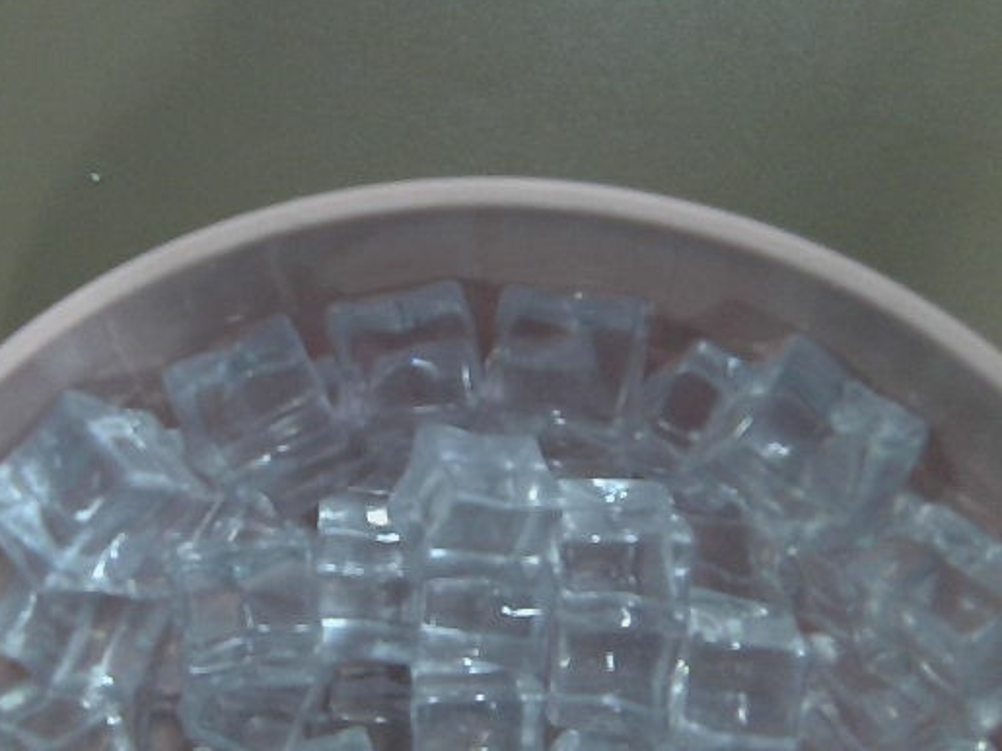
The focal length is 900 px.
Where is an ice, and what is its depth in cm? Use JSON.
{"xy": [92, 504], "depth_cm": 14.7}
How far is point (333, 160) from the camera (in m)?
0.208
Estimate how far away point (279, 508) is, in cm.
17.0
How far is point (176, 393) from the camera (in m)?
0.154
